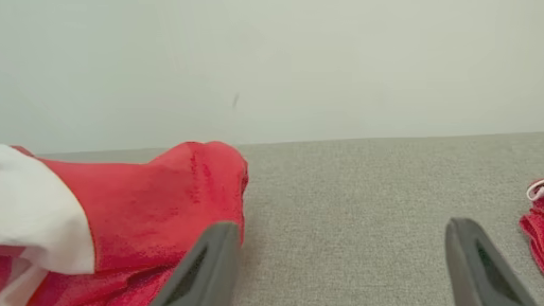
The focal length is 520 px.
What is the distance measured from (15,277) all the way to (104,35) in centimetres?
49.3

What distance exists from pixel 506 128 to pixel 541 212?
0.373 meters

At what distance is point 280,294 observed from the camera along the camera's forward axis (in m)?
0.273

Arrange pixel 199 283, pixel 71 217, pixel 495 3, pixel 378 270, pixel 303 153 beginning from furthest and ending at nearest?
pixel 495 3 → pixel 303 153 → pixel 378 270 → pixel 71 217 → pixel 199 283

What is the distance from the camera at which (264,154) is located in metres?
0.468

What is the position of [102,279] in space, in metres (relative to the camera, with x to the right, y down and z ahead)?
(-0.071, 0.054, 0.228)

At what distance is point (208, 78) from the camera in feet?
2.188

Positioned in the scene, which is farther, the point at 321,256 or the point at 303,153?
the point at 303,153

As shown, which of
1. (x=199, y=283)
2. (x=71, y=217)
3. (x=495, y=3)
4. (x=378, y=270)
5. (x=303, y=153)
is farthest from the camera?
(x=495, y=3)

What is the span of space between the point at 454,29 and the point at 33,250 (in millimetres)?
526

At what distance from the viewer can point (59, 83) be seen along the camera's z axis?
69.7 centimetres

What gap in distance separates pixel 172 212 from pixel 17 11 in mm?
531

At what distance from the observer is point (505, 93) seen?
612 millimetres

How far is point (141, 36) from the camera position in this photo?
661 millimetres

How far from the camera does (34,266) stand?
21.8cm

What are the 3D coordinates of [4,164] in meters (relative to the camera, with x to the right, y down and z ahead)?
(-0.106, 0.006, 0.227)

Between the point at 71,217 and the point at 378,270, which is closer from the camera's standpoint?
the point at 71,217

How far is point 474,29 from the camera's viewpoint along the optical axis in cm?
59.4

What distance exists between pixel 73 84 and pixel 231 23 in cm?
21.4

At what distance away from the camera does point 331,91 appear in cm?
64.8

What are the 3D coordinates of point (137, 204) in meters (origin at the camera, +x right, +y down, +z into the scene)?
(-0.057, 0.022, 0.231)

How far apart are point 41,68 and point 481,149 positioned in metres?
0.534
